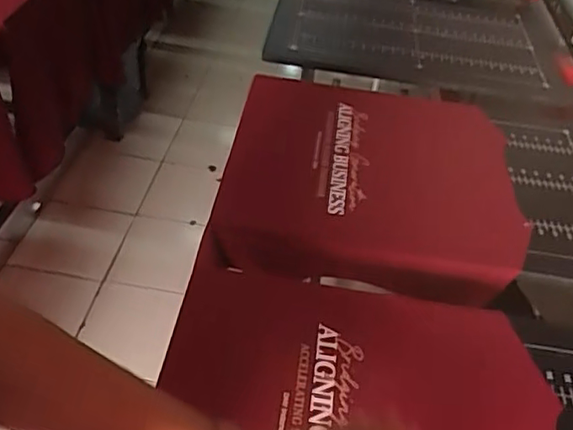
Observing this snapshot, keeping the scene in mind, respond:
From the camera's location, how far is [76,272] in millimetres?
1912

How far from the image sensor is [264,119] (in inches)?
40.05

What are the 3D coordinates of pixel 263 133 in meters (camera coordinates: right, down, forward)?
(-0.039, -0.139, 1.002)

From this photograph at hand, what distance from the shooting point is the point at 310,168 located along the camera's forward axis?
93.9 cm

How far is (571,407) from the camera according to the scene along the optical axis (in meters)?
0.641

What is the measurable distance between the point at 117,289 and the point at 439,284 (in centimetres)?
132.3

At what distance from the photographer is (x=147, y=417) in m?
0.437

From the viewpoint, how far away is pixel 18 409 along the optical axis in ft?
1.383

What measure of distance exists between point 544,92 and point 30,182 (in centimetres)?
119.3

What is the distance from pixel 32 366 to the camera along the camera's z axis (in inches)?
16.63

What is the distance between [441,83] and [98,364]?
952 millimetres

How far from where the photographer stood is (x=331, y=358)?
64.8 cm

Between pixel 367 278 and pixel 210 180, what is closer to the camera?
pixel 367 278

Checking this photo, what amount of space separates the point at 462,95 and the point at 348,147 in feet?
1.255

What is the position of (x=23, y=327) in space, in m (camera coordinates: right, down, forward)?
(-0.188, 0.080, 0.418)

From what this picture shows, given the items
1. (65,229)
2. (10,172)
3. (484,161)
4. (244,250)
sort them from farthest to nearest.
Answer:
(65,229) → (10,172) → (484,161) → (244,250)

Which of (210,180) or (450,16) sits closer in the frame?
(450,16)

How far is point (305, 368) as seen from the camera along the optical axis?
63.7 cm

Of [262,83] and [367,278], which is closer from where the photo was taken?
[367,278]

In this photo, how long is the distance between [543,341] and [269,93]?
60.7 cm

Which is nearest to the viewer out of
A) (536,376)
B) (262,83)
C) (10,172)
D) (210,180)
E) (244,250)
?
(536,376)

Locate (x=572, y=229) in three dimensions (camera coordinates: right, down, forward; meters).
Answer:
(0.411, 0.021, 0.847)

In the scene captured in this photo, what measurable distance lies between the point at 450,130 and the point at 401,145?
0.098m
